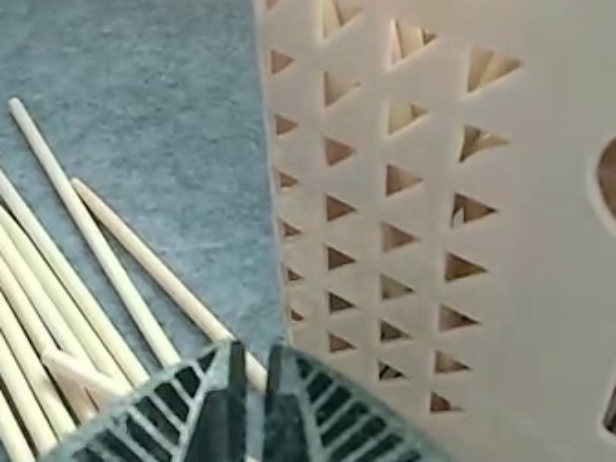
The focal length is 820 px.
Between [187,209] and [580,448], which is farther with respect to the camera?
[187,209]

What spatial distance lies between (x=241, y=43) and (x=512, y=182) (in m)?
0.282

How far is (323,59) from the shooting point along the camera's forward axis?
6.22 inches

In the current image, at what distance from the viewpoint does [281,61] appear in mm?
170

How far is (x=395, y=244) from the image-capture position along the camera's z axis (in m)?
0.177

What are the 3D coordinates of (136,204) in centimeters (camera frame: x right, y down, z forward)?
(-6.4, -1.0, 30.9)

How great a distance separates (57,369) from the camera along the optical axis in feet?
0.799

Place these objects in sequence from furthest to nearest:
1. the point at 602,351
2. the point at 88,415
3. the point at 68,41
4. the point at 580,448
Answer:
the point at 68,41, the point at 88,415, the point at 580,448, the point at 602,351

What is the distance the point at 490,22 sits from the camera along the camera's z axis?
12.8 cm

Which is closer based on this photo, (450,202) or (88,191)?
(450,202)

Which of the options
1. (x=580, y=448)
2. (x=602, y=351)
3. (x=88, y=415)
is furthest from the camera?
(x=88, y=415)

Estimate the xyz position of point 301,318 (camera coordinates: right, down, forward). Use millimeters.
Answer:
(-2, 23, 219)

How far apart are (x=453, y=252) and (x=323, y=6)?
0.054 m

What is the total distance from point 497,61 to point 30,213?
0.702ft

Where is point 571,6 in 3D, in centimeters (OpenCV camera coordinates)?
(3.7, -3.2, 11.8)

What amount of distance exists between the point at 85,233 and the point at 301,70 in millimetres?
154

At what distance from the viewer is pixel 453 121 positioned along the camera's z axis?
0.475 ft

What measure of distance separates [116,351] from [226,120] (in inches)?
5.26

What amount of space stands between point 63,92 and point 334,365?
21.5 centimetres

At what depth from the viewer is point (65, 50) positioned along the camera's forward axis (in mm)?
400

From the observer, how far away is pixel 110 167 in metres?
0.327

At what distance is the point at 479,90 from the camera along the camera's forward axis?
0.451 ft
